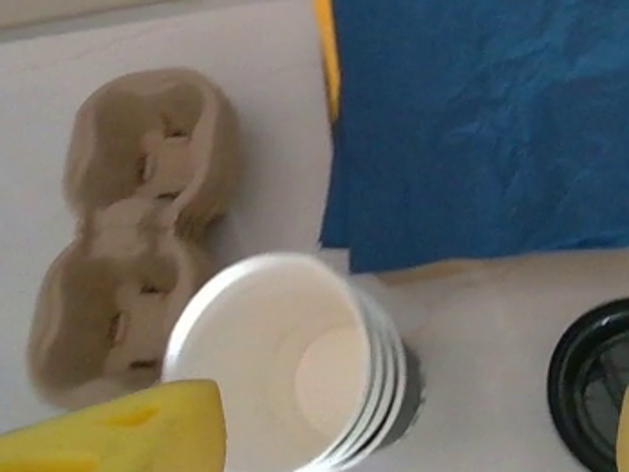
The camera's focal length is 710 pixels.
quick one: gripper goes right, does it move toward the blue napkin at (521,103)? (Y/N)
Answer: Y
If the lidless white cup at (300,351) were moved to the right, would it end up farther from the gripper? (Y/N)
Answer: N
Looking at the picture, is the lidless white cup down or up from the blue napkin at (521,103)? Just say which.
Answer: down
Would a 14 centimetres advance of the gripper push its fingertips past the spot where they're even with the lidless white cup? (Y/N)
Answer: N
